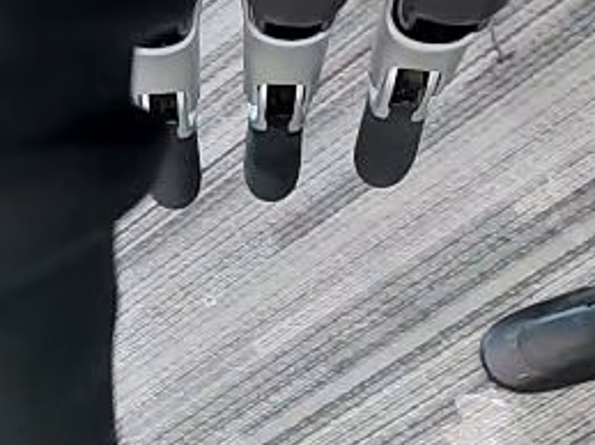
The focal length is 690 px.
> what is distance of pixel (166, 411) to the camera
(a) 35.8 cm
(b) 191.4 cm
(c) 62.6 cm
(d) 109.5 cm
(c)
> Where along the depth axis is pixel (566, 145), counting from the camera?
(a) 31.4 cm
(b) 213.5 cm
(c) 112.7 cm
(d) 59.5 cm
(d)
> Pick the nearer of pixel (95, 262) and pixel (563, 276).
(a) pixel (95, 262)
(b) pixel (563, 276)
(a)
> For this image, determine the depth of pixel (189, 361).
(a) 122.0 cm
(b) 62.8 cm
(b)
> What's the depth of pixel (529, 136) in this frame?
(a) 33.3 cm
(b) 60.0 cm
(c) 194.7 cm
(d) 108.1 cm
(b)
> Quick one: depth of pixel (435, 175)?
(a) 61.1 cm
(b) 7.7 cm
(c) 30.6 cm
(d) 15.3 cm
(a)
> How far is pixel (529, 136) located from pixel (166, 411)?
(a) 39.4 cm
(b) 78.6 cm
(a)
